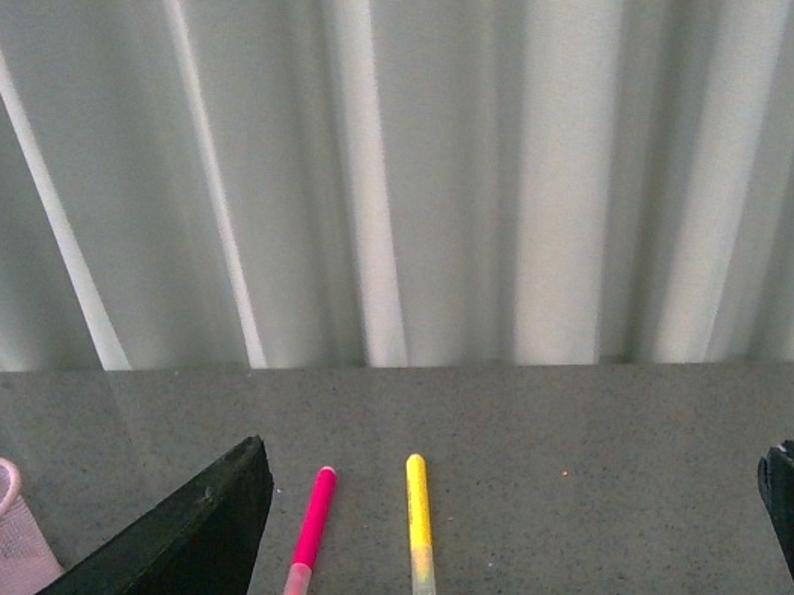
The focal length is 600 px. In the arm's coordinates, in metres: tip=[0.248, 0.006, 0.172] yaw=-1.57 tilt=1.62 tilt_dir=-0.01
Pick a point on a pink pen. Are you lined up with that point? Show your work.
Pink pen: pixel (305, 550)
Going straight down, the gripper lands: below the image
Offset right in the image ≈ -0.125 m
Offset up in the image ≈ 0.227 m
Image right, in the arm's axes = (cos(yaw), sin(yaw)) = (cos(-1.57), sin(-1.57)) = (0.001, -1.000)
Image up, in the arm's axes = (-sin(yaw), cos(yaw)) = (1.000, 0.001)
Move = offset right · image right + offset up · image up = -0.125 · (0.001, -1.000) + 0.227 · (1.000, 0.001) = (0.227, 0.125) m
New position = tip + move = (0.248, 0.006) + (0.227, 0.125) = (0.475, 0.131) m
Length of the move = √(0.227² + 0.125²) = 0.259 m
Lined up (within 0.02 m)? 0.259 ≥ 0.02, so no
